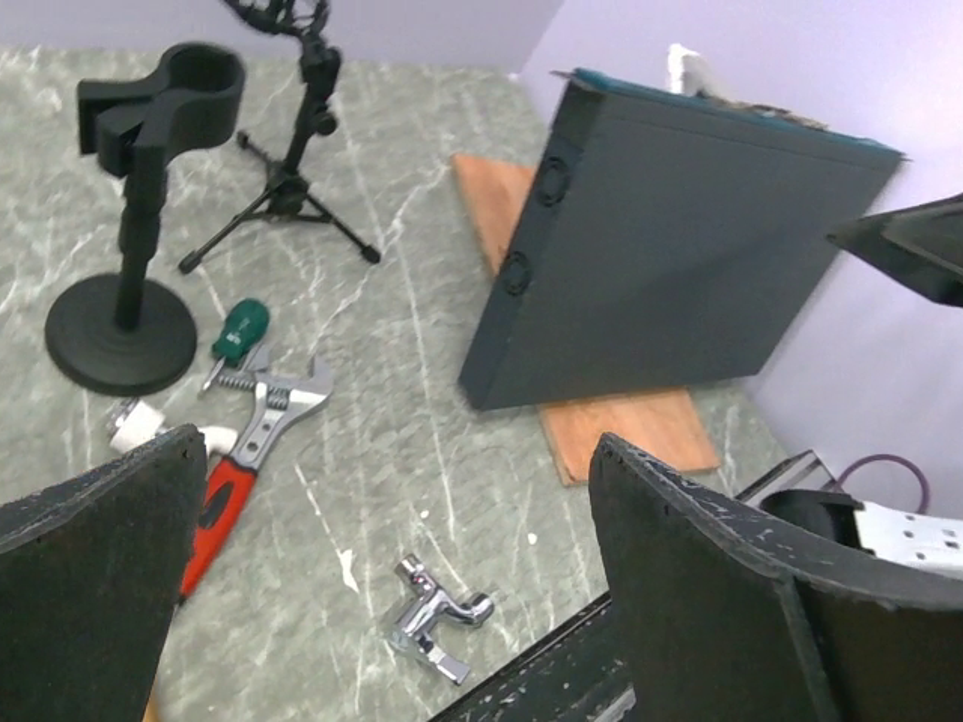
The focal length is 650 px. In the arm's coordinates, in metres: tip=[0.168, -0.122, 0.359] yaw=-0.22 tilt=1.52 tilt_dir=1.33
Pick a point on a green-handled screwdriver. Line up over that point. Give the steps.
Green-handled screwdriver: pixel (246, 324)
Going straight down, the gripper lands at: (175, 686)
Error right in the image: about -0.008 m (measured in the arm's xy plane; from this camera angle, the point appears right of the landing spot)
Error up in the image: about 0.267 m
Image right, in the arm's axes = (cos(yaw), sin(yaw)) = (cos(-0.22), sin(-0.22)) = (0.976, -0.218)
Image up, in the arm's axes = (-sin(yaw), cos(yaw)) = (0.218, 0.976)
Move = error right * image right + error up * image up = -0.008 * (0.976, -0.218) + 0.267 * (0.218, 0.976) = (0.050, 0.262) m
New position = tip + move = (0.168, -0.122) + (0.050, 0.262) = (0.218, 0.140) m
Length of the move = sqrt(0.050^2 + 0.262^2) = 0.267 m
Lined up before the move (within 0.02 m)? 0.267 >= 0.02, so no
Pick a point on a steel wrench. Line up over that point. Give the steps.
Steel wrench: pixel (291, 399)
Going straight down, the gripper lands at: (175, 686)
Error right in the image: about 0.042 m
Error up in the image: about 0.216 m
Image right, in the arm's axes = (cos(yaw), sin(yaw)) = (cos(-0.22), sin(-0.22)) = (0.976, -0.218)
Image up, in the arm's axes = (-sin(yaw), cos(yaw)) = (0.218, 0.976)
Move = error right * image right + error up * image up = 0.042 * (0.976, -0.218) + 0.216 * (0.218, 0.976) = (0.088, 0.202) m
New position = tip + move = (0.168, -0.122) + (0.088, 0.202) = (0.256, 0.080) m
Length of the move = sqrt(0.088^2 + 0.202^2) = 0.220 m
Lined up before the move (within 0.02 m)? 0.220 >= 0.02, so no
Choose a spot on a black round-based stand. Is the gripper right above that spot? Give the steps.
Black round-based stand: pixel (122, 361)
Going straight down, the gripper lands at: (175, 686)
Error right in the image: about -0.089 m
Error up in the image: about 0.212 m
Image right, in the arm's axes = (cos(yaw), sin(yaw)) = (cos(-0.22), sin(-0.22)) = (0.976, -0.218)
Image up, in the arm's axes = (-sin(yaw), cos(yaw)) = (0.218, 0.976)
Move = error right * image right + error up * image up = -0.089 * (0.976, -0.218) + 0.212 * (0.218, 0.976) = (-0.041, 0.226) m
New position = tip + move = (0.168, -0.122) + (-0.041, 0.226) = (0.127, 0.104) m
Length of the move = sqrt((-0.041)^2 + 0.226^2) = 0.230 m
Lined up (within 0.02 m)? 0.230 >= 0.02, so no
